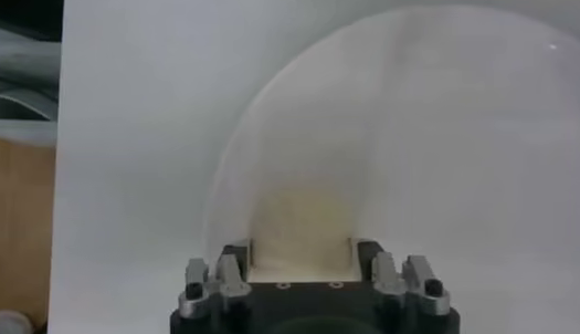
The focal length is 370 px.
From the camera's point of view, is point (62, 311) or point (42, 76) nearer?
point (62, 311)

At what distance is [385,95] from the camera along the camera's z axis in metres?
0.245

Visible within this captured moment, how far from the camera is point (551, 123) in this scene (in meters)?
0.247

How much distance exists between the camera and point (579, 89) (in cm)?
24.5

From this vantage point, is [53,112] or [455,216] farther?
[53,112]

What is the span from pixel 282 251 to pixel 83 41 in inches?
8.02

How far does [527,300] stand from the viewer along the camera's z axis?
0.248 m

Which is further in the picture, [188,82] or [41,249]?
[41,249]

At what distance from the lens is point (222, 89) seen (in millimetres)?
251

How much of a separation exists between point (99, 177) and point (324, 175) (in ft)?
0.510

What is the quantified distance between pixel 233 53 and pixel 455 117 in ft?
0.518

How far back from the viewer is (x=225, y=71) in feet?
0.824

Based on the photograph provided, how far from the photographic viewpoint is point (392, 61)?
24.4 centimetres

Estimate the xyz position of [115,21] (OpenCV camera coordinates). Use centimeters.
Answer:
(-12.3, -10.2, 25.2)

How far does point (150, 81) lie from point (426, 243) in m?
0.221

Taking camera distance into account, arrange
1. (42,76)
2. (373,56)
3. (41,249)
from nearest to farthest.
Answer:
(373,56), (42,76), (41,249)

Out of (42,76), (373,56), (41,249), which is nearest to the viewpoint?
(373,56)

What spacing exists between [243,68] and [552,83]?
21.0cm

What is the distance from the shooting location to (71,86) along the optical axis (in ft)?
0.826

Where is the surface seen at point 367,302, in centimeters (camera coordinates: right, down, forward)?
(3.2, 5.7, 15.3)

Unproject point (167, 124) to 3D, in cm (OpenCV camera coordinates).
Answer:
(-8.5, -2.9, 25.1)

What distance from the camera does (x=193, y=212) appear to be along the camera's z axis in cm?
25.0

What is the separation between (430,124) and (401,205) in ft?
0.189
